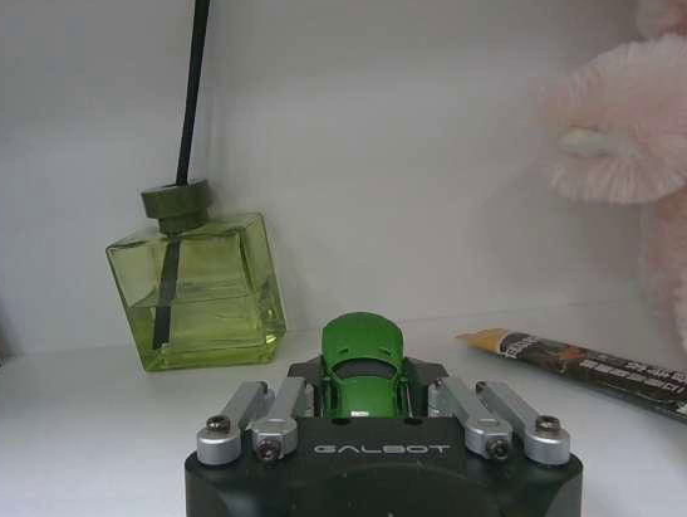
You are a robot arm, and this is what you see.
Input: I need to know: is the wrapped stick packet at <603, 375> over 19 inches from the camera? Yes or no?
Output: no
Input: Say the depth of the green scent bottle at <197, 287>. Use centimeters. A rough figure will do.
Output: The camera is 29 centimeters from the green scent bottle at <197, 287>.
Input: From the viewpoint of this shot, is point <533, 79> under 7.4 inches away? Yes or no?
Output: no
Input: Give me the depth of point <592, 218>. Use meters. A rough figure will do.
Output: That's 0.29 meters.
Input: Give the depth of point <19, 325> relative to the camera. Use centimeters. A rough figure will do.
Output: That's 36 centimeters.
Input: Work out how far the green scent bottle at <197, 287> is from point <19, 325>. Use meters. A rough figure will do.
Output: Roughly 0.18 meters in a straight line.
